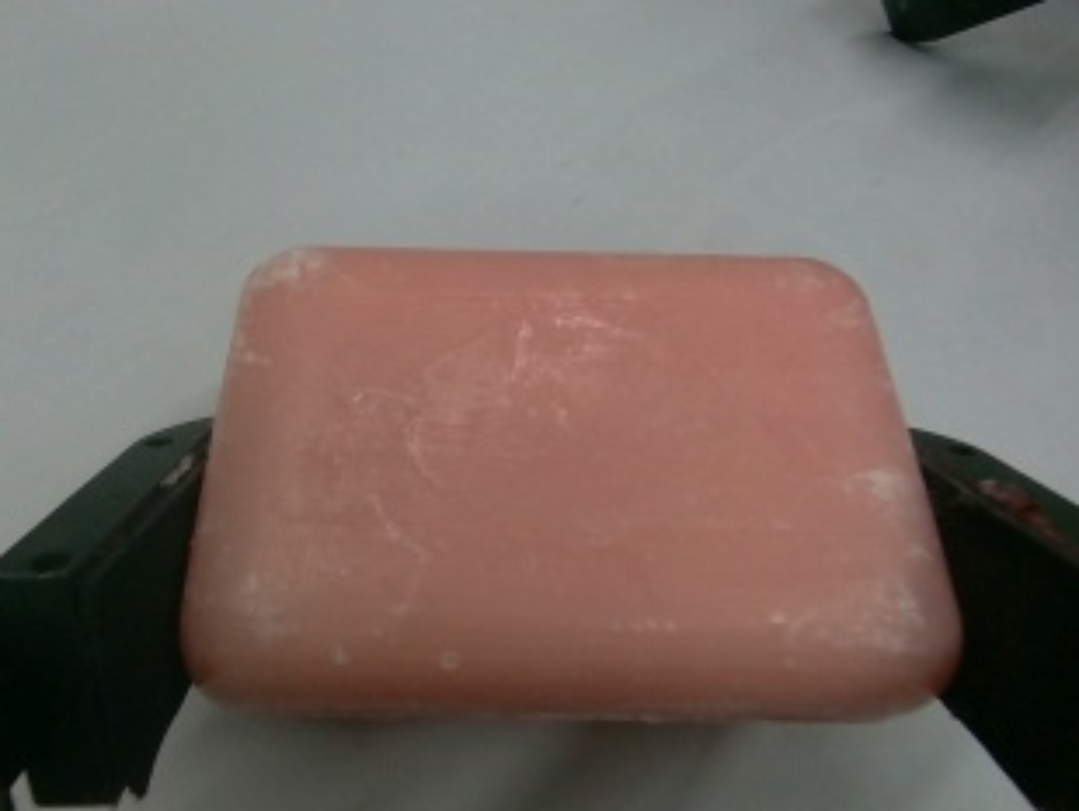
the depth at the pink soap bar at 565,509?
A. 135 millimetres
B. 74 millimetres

B

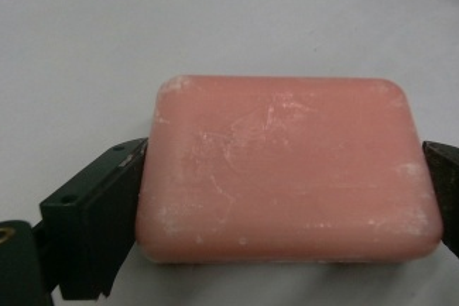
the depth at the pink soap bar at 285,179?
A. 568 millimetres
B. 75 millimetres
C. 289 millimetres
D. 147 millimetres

B

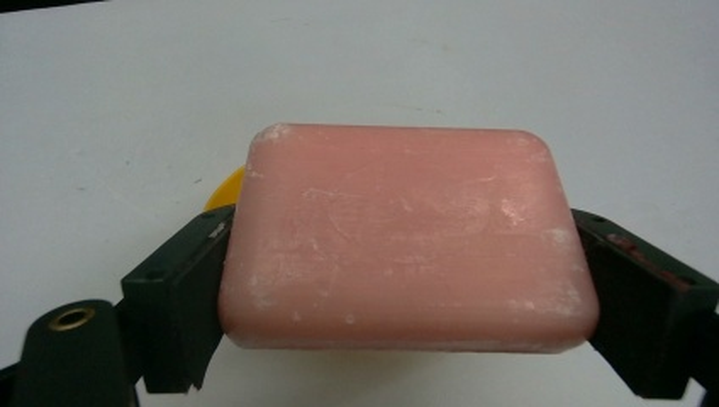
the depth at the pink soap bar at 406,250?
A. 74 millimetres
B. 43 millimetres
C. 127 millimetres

A

